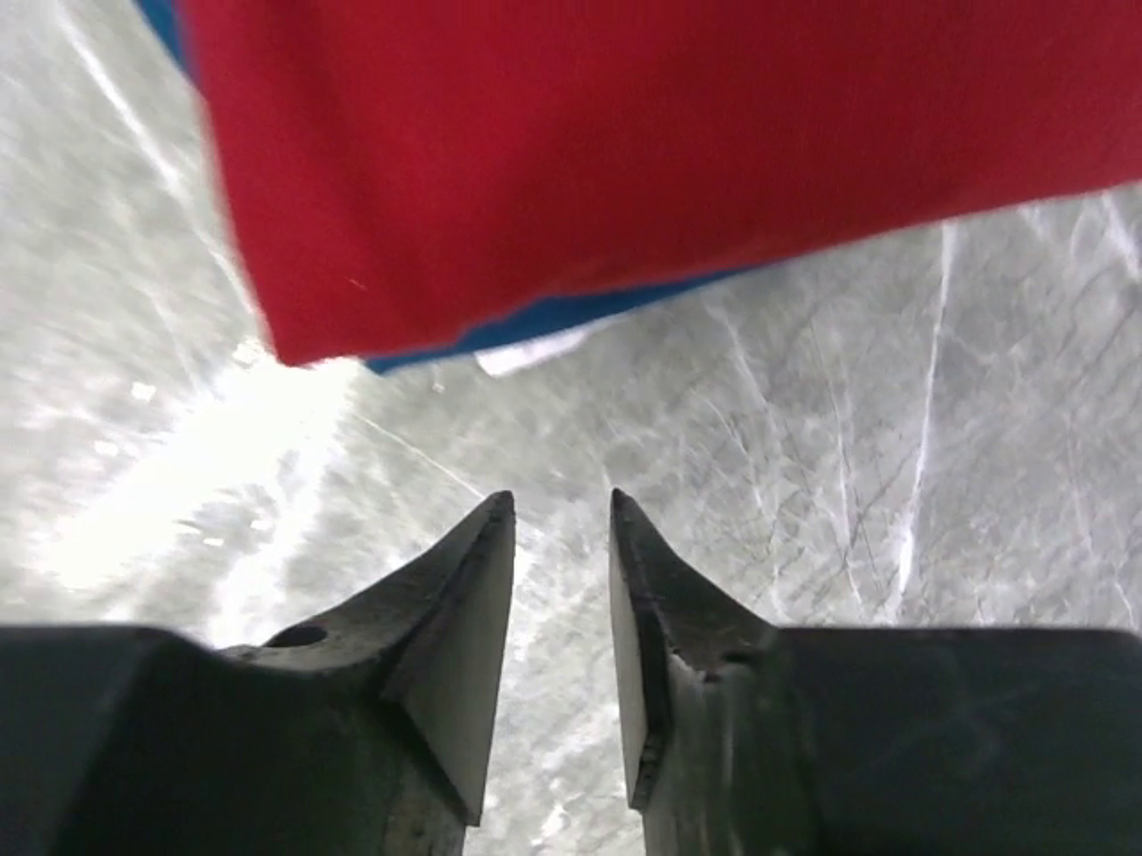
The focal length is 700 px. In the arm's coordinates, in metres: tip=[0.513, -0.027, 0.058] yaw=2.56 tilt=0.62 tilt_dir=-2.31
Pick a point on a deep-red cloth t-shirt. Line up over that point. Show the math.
Deep-red cloth t-shirt: at (625, 161)
Where the gripper would land: (550, 451)
Error right in the picture ≈ 0.009 m
Error up in the picture ≈ 0.068 m
Picture right, in the arm's axes = (cos(yaw), sin(yaw)) = (cos(2.56), sin(2.56)) = (-0.836, 0.549)
Picture up, in the arm's axes = (-sin(yaw), cos(yaw)) = (-0.549, -0.836)
Move = error right · picture right + error up · picture up = 0.009 · (-0.836, 0.549) + 0.068 · (-0.549, -0.836) = (-0.045, -0.052) m
Target = tip + move = (0.513, -0.027) + (-0.045, -0.052) = (0.468, -0.079) m
Distance to move = √((-0.045)² + (-0.052)²) = 0.069 m
Already lined up (within 0.02 m)? 0.069 ≥ 0.02, so no
